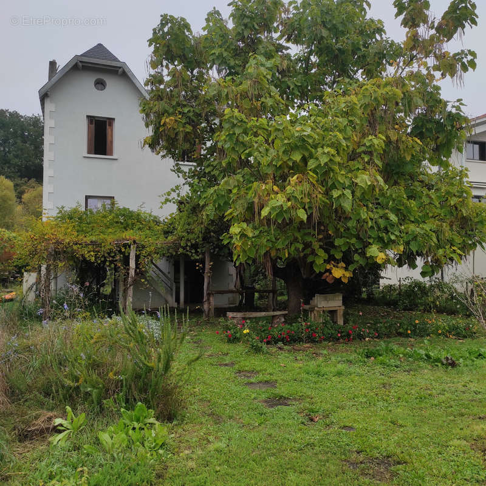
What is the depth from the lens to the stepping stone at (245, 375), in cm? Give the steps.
Opposite edges: (236, 374), (257, 374)
Real size across the line of sight ≈ 30.7 cm
Size in the image = 257 - 236 = 21 px
Focal length ≈ 440 px
Distance from the camera = focal length · real size / size in the image = 440 · 30.7 / 21 = 643.2 cm
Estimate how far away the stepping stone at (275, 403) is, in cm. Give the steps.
Opposite edges: (263, 403), (291, 401)
Real size across the line of sight ≈ 33.0 cm
Size in the image = √((291 - 263)² + (403 - 401)²) = 28 px
Distance from the camera = focal length · real size / size in the image = 440 · 33.0 / 28 = 518.6 cm
